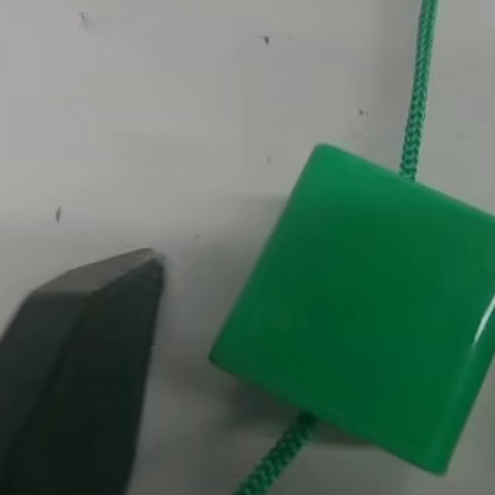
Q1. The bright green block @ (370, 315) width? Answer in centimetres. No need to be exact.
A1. Maybe 3 cm.

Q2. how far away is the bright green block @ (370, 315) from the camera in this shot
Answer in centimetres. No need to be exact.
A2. Depth: 8 cm.

